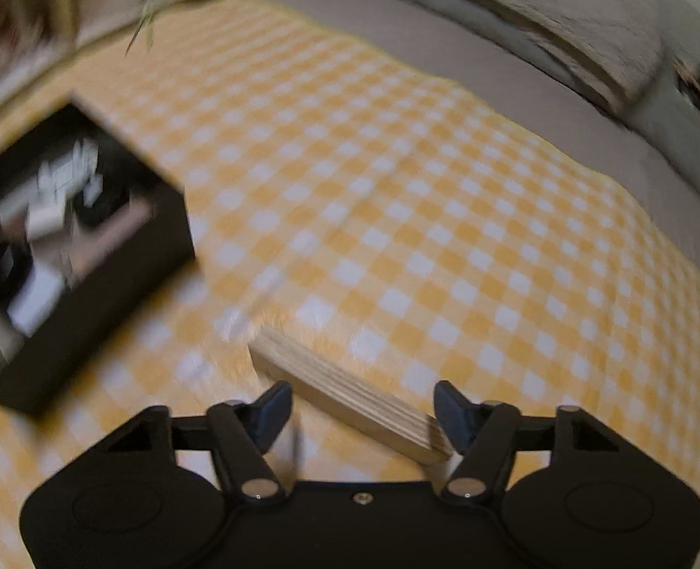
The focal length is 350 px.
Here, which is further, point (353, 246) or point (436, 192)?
point (436, 192)

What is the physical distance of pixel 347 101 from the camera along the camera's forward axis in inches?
14.46

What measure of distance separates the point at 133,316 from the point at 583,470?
0.829 ft

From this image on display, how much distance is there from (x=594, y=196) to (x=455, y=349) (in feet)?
0.975

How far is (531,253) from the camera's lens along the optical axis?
29.1 centimetres

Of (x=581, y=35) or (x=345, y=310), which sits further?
(x=581, y=35)

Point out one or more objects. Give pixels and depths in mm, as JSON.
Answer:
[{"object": "wooden block", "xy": [344, 389], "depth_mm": 181}, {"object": "box", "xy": [121, 265], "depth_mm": 175}]

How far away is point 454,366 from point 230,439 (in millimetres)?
184

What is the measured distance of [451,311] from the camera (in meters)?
0.250

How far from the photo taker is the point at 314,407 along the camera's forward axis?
0.202m

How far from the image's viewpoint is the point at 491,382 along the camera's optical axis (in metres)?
0.223

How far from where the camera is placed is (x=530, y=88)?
49.6cm

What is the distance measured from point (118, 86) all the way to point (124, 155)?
0.225 m

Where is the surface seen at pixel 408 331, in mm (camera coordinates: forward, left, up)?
(237, -40, -32)

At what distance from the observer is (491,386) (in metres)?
0.222

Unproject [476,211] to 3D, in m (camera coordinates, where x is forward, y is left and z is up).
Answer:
(0.310, -0.117, 0.069)

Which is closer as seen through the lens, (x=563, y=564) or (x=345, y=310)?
(x=563, y=564)

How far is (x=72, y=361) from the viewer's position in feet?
0.555
